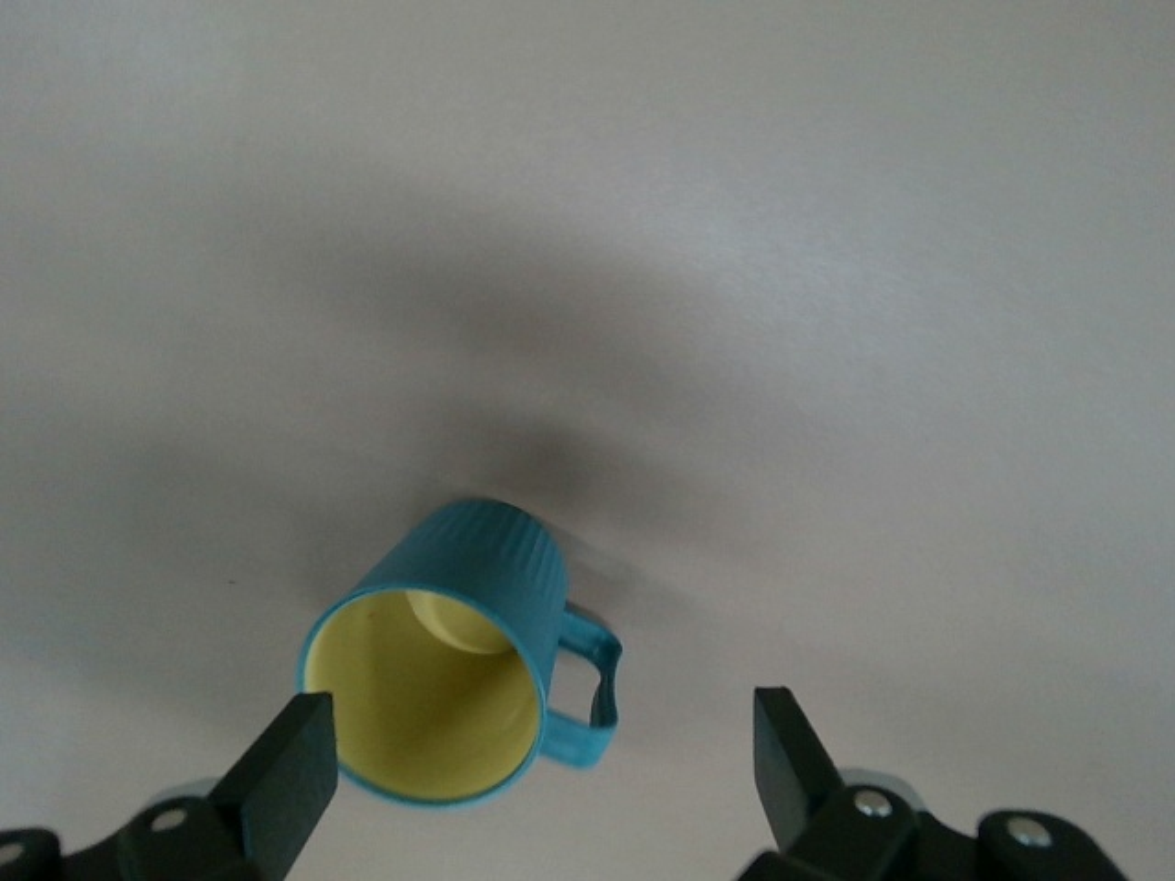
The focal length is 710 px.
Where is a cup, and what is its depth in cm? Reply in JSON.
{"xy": [434, 656], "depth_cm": 30.4}
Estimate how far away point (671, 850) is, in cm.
33.7
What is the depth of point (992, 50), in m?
0.250
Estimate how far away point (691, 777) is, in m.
0.327
